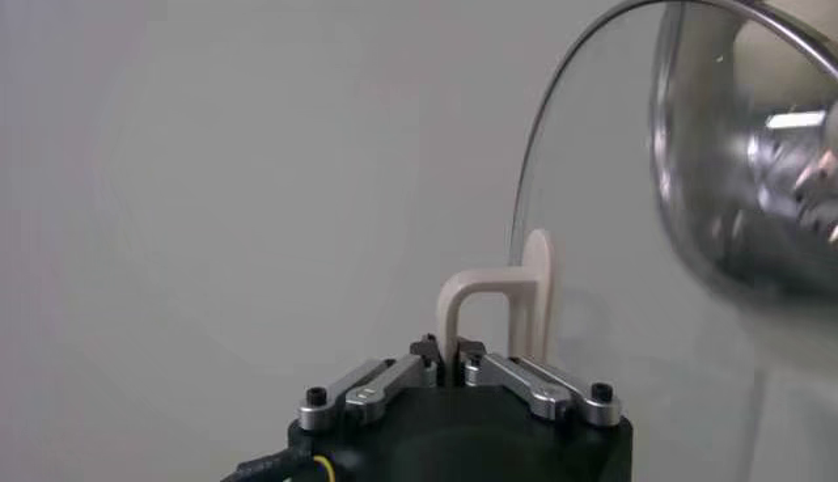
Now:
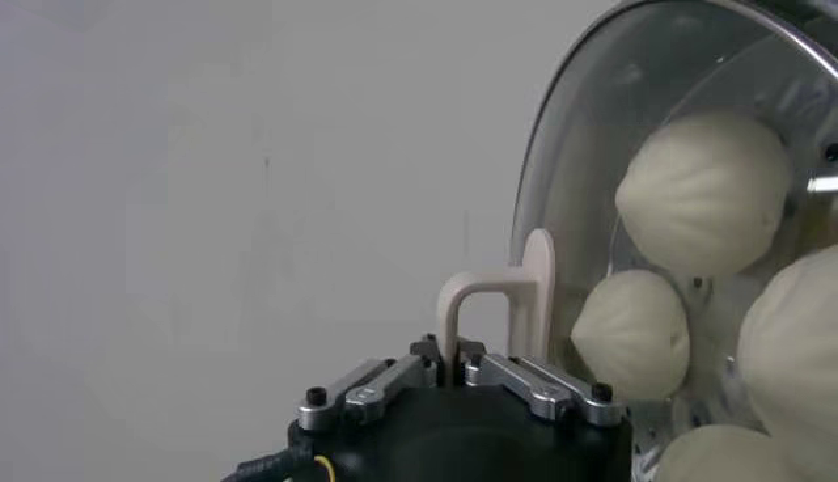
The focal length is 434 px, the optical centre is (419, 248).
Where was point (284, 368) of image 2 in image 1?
[414, 154]
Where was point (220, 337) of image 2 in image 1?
[358, 123]
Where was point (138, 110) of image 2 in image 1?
out of view
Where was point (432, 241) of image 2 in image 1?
[563, 31]
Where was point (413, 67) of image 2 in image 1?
out of view
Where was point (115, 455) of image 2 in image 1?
[268, 226]
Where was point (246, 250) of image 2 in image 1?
[384, 40]
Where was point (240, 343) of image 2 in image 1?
[375, 129]
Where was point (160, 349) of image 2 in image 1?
[305, 133]
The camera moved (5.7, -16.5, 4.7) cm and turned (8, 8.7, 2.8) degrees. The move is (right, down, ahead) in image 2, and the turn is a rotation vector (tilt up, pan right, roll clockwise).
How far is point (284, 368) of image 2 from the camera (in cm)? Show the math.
Match in image 1: (414, 154)
Lens distortion: small
Corrected for the turn = (414, 154) rotated by (-8, -8.7, -2.8) degrees = (345, 217)
Disparity in y = 217 − 368 = -151 px
Pixels from centre = 217 − 248 = -31 px
Depth = (focal length × move down − pixels from centre × move ahead) / disparity = (434 × (-16.5) − (-31) × 4.7) / (-151) = (-7161 − (-145.7)) / (-151) = -7015.3 / (-151) = 46.5 cm
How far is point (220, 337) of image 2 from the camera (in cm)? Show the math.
Match in image 1: (358, 123)
Lens distortion: small
Corrected for the turn = (358, 123) rotated by (-8, -8.7, -2.8) degrees = (287, 188)
Disparity in y = 188 − 337 = -149 px
Pixels from centre = 188 − 248 = -60 px
Depth = (focal length × move down − pixels from centre × move ahead) / disparity = (434 × (-16.5) − (-60) × 4.7) / (-149) = (-7161 − (-282)) / (-149) = -6879 / (-149) = 46.2 cm
